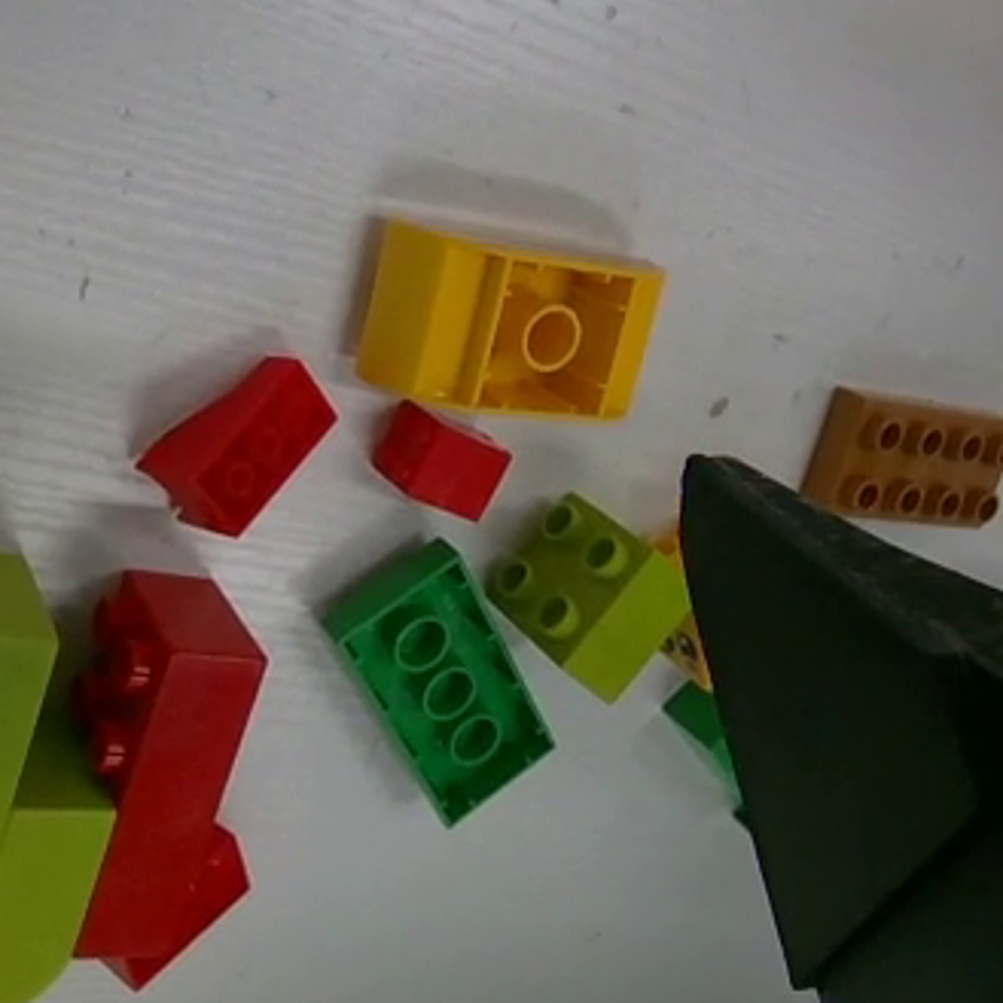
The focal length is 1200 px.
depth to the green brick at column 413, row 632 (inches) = 10.1
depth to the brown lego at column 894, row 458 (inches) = 11.9
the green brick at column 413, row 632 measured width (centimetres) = 3.1
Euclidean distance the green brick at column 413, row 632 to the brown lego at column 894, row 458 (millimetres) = 137
